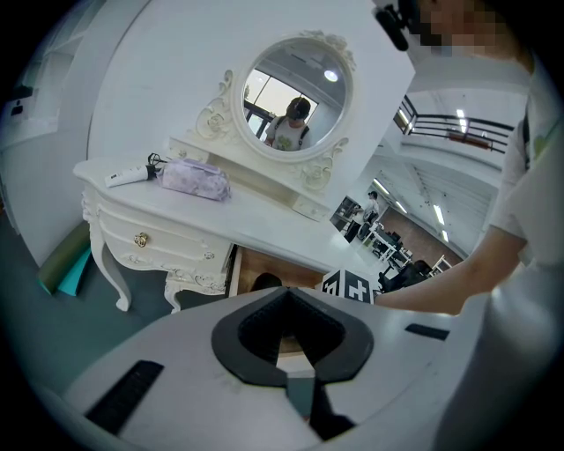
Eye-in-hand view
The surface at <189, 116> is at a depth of 39.6 centimetres.
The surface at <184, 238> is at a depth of 25.0 centimetres.
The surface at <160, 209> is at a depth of 19.8 centimetres.
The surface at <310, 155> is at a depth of 56.2 centimetres.
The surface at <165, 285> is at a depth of 40.7 centimetres.
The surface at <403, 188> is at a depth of 336.3 centimetres.
